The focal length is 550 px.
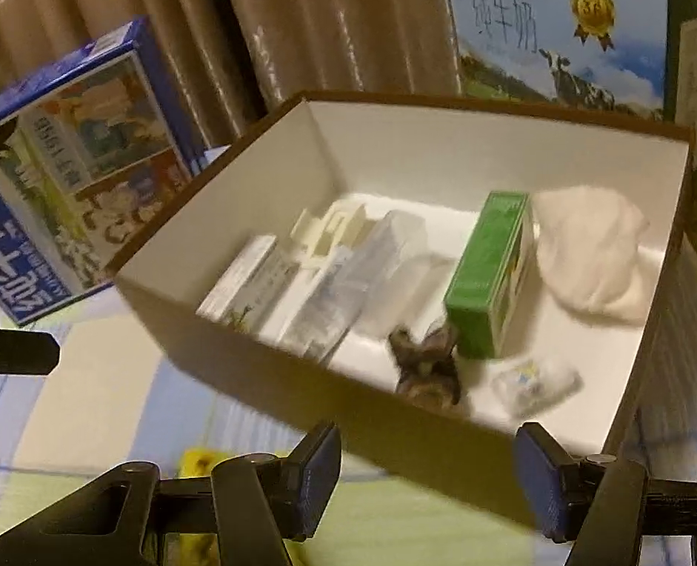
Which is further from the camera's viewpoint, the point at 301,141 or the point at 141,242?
the point at 301,141

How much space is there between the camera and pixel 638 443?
0.293 m

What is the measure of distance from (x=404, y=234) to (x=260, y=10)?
1260 mm

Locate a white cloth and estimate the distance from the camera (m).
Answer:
(592, 256), 0.338 m

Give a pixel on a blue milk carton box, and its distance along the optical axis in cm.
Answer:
[52, 175], 46.4 cm

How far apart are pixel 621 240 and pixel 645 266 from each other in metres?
0.035

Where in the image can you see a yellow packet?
(200, 464)

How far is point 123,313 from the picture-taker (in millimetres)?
527

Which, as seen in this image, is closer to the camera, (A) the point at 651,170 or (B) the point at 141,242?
(A) the point at 651,170

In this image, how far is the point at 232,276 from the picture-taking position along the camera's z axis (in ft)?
1.469

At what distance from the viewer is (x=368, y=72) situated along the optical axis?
1.522 meters

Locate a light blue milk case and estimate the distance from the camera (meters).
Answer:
(578,19), 0.385 meters

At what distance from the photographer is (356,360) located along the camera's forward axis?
40.2cm

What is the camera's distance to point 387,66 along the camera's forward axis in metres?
1.525

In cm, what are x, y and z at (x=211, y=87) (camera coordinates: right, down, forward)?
(-42.7, -58.6, 157.5)

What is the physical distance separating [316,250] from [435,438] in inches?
10.01

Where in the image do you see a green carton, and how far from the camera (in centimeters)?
(489, 271), 34.8 centimeters

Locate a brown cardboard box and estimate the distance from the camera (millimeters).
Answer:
[355, 419], 284 millimeters

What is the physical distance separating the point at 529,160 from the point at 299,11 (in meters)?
1.283

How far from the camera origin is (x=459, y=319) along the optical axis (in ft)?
1.133

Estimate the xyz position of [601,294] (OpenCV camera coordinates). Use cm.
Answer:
(16.5, 0.7, 33.6)

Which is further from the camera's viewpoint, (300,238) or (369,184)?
(369,184)

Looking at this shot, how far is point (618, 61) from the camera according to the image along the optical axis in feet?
1.220
